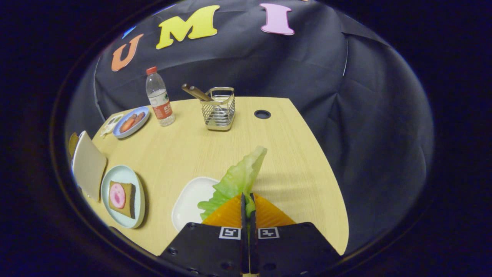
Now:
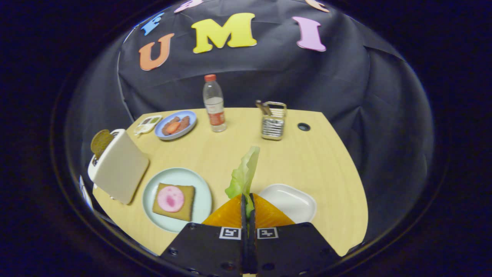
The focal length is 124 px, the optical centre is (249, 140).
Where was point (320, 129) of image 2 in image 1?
[284, 116]
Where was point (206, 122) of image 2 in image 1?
[155, 117]
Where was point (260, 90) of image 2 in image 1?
[220, 79]
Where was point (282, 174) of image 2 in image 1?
[221, 172]
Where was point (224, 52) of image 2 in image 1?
[184, 44]
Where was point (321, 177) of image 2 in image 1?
[278, 177]
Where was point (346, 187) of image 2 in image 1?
[318, 189]
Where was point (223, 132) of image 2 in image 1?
[170, 126]
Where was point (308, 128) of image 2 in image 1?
[268, 116]
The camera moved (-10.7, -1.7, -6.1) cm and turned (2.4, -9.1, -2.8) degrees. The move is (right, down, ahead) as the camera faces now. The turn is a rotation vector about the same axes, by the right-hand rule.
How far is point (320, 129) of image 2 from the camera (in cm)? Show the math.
Same point in image 1: (284, 116)
Lens distortion: too large to triangulate
Depth by eye ≈ 45.8 cm
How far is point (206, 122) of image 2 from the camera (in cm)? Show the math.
Same point in image 1: (155, 117)
Lens distortion: too large to triangulate
Depth by eye ≈ 50.5 cm
